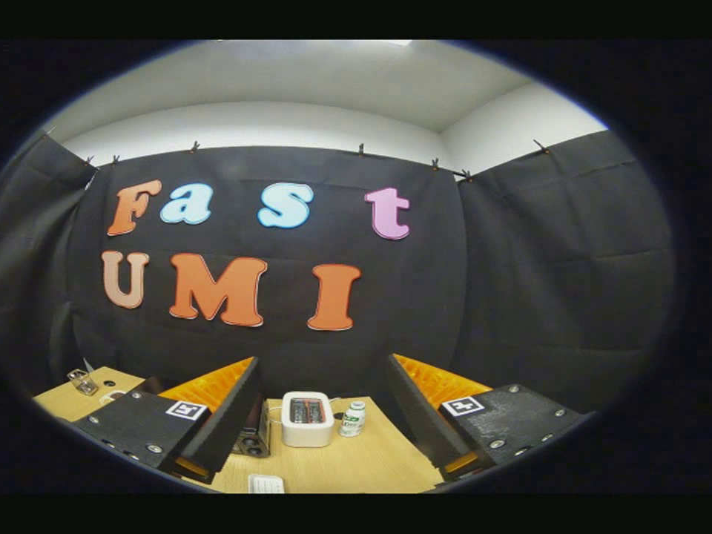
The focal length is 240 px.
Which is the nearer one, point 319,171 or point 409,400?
point 409,400

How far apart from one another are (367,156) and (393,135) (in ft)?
2.201

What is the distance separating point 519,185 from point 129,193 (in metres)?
1.737

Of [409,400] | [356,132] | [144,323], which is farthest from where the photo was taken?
[356,132]

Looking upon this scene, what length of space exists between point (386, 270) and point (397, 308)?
0.561 ft

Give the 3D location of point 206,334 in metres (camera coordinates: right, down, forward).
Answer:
(-0.529, 0.275, 0.719)

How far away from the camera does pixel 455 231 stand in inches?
41.15

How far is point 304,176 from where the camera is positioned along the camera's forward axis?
91.0cm

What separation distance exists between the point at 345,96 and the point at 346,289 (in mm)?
1501

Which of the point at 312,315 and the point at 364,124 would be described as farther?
the point at 364,124

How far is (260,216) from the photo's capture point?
829 mm

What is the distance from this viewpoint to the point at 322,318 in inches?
32.61

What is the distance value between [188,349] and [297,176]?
89.1 centimetres

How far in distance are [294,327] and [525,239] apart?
97.1 centimetres

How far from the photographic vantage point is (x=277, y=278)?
0.812 m

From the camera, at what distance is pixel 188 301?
717mm

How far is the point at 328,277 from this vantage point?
0.857 m

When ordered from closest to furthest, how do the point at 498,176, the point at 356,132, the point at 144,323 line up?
the point at 144,323
the point at 498,176
the point at 356,132

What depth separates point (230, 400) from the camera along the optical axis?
0.082 meters

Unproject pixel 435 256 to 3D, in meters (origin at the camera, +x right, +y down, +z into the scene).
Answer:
(0.341, -0.054, 0.996)

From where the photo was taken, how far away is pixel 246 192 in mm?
834

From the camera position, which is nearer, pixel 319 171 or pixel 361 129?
pixel 319 171

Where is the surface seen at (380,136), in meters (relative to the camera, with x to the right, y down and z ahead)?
(0.196, -0.993, 1.400)
